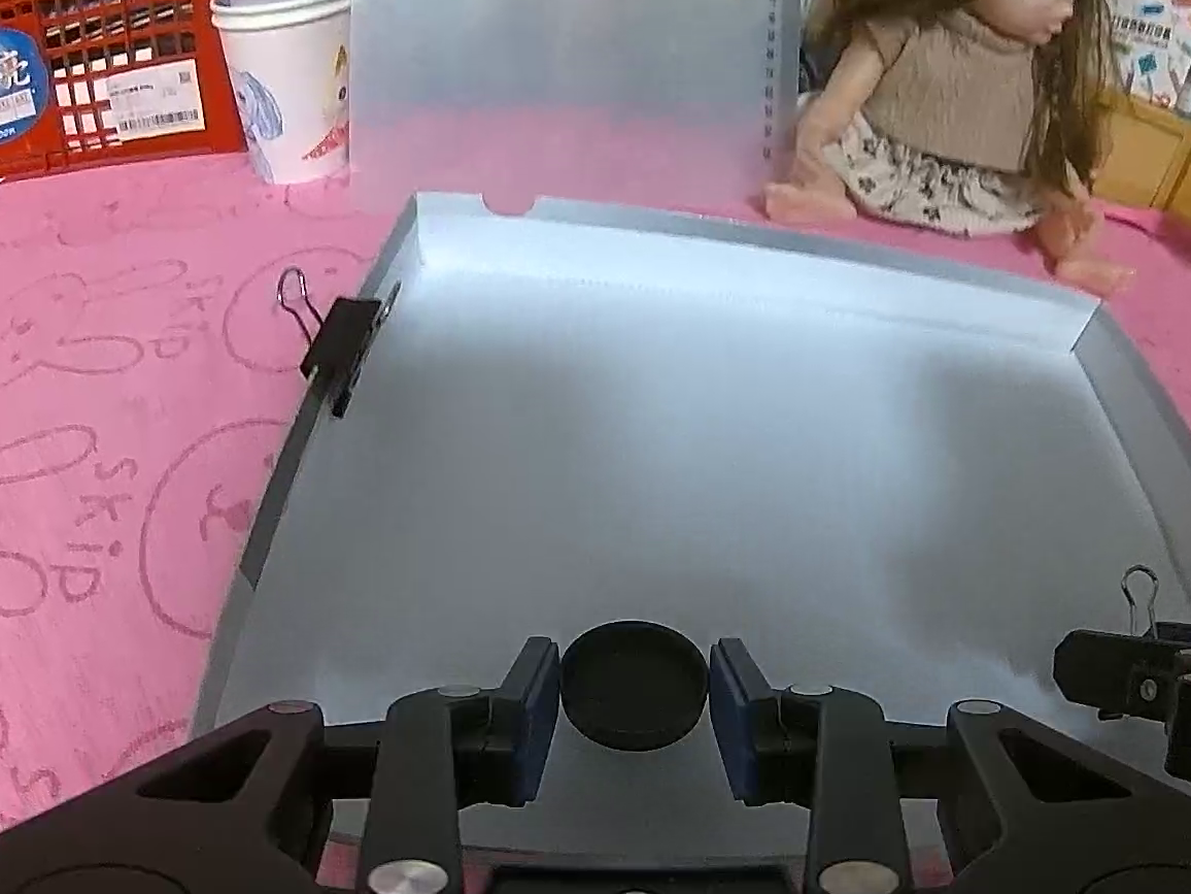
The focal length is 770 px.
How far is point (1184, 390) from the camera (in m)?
0.329
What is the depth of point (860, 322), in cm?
30.0
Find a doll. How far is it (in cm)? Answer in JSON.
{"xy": [963, 48], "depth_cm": 33.0}
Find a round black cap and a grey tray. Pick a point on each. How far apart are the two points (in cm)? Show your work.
Round black cap: pixel (634, 686), depth ≈ 16.6 cm
Grey tray: pixel (1189, 482), depth ≈ 23.6 cm
Offset across the image ≈ 21.3 cm
Depth offset = 23.6 - 16.6 = 7.0 cm
Total distance = √(offset across the image² + depth offset²) = √(21.3² + 7.0²) = 22.4 cm
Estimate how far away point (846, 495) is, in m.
0.237
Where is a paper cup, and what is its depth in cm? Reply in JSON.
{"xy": [288, 85], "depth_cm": 29.9}
